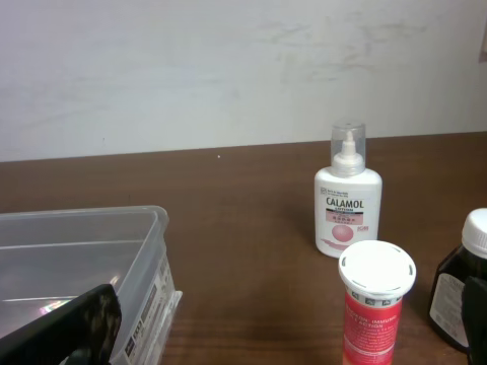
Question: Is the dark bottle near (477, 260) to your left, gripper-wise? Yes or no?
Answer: No

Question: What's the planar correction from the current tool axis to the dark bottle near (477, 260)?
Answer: It's 12.9 cm right and 6.3 cm down.

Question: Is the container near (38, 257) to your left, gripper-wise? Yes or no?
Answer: Yes

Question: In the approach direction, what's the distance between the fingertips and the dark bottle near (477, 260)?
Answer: 10.1 cm.

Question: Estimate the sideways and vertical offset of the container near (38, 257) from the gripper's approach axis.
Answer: It's 22.0 cm left and 11.6 cm down in the gripper's frame.

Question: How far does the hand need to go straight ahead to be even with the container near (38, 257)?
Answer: Around 17.0 cm to go.

